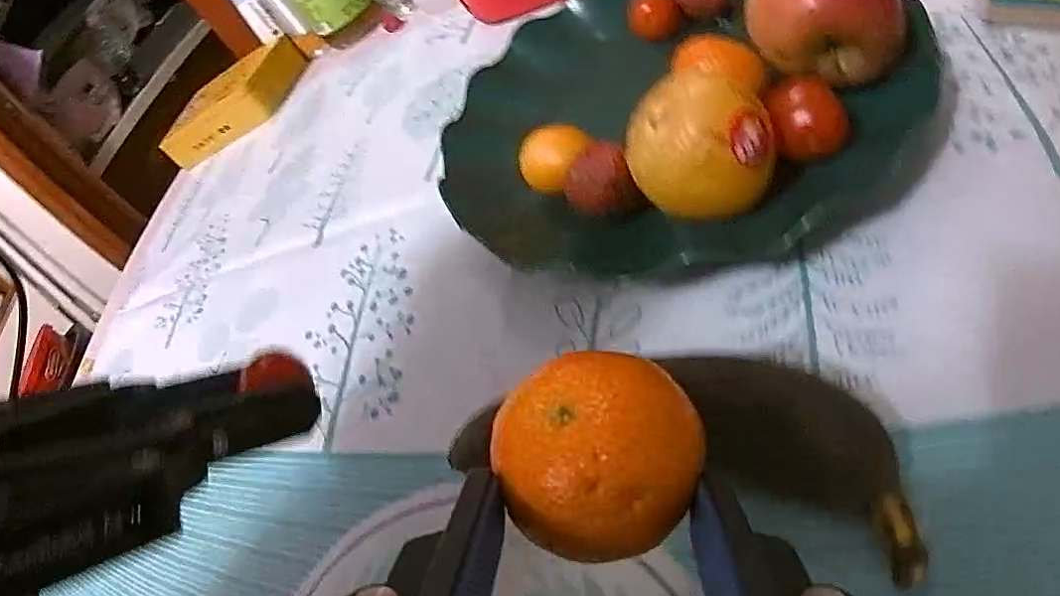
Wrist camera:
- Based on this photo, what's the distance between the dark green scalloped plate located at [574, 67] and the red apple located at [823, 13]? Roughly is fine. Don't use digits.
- sixteen centimetres
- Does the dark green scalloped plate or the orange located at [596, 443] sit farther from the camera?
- the dark green scalloped plate
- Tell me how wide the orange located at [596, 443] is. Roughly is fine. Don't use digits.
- four centimetres
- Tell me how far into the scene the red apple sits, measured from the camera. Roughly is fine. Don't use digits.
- twenty centimetres
